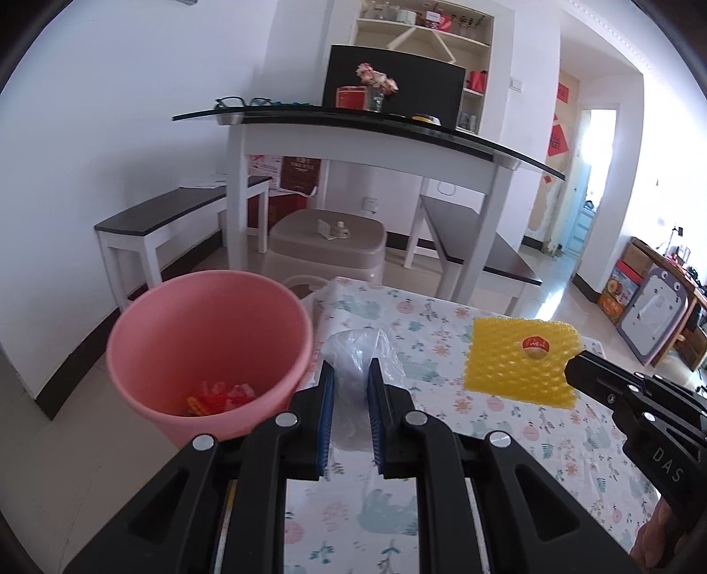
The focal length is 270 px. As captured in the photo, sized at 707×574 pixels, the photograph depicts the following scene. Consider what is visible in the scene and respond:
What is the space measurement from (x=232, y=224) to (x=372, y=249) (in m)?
0.353

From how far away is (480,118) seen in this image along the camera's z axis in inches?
50.58

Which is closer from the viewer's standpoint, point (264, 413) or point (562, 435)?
point (264, 413)

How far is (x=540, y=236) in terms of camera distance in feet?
8.910

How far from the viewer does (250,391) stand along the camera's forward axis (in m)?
0.395

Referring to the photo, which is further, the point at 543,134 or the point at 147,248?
the point at 543,134

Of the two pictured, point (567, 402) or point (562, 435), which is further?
point (562, 435)

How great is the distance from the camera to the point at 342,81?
108.0 centimetres

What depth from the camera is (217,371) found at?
0.356 metres

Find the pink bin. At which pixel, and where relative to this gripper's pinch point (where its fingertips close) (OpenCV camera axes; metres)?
[208, 349], offset (-0.200, 0.034, 0.209)

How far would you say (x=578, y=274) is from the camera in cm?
201.6

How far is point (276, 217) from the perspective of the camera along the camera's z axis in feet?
5.380

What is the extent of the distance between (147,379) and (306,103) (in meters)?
1.749

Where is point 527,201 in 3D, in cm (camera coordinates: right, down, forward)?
(121.9, -68.2, 151.2)

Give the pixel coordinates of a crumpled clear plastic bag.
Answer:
[354,353]

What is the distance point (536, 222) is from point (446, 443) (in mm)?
3517

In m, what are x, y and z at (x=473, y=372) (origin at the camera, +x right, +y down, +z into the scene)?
(0.074, 0.044, 0.150)

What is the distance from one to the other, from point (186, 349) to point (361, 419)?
11.89 inches

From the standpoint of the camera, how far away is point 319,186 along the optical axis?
1529 mm
